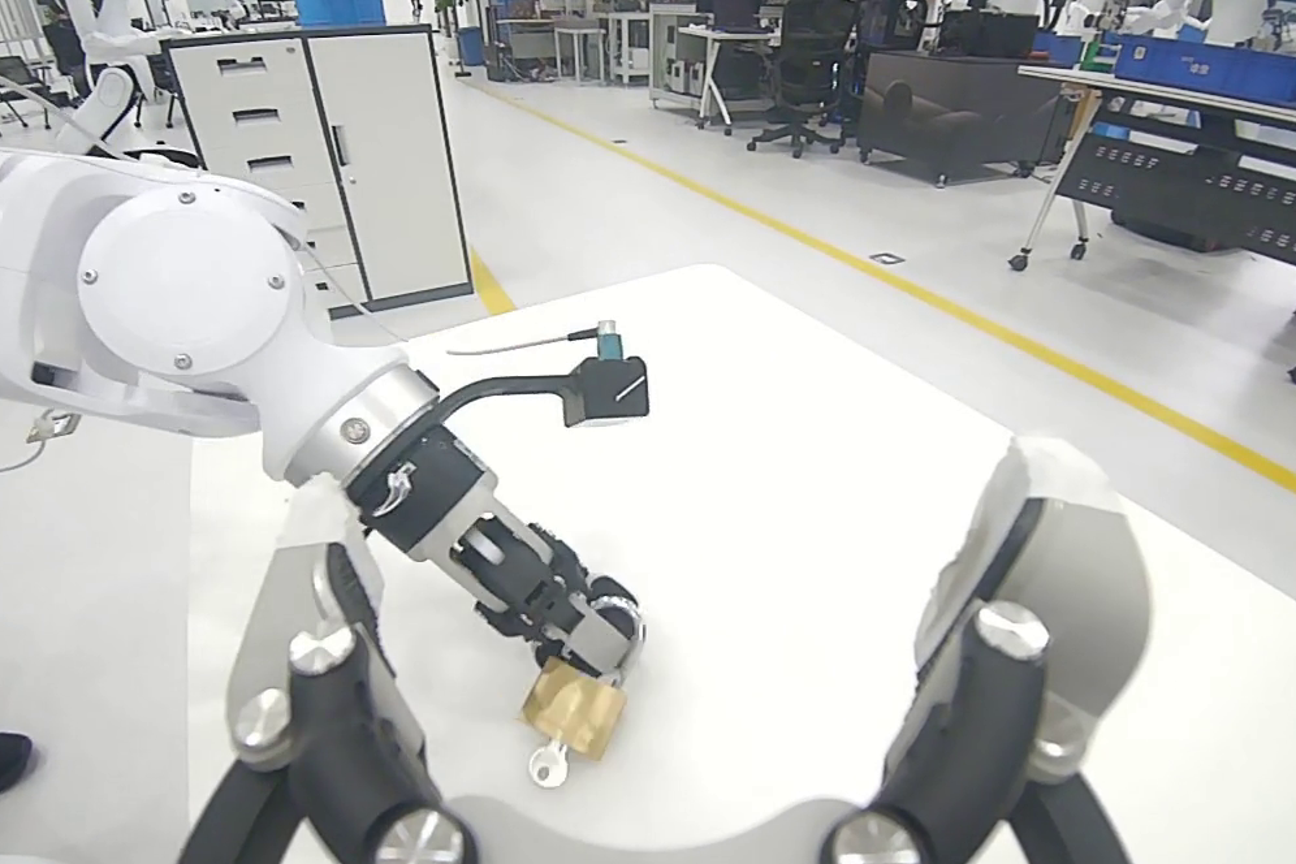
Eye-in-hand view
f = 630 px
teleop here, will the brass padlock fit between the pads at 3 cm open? No.
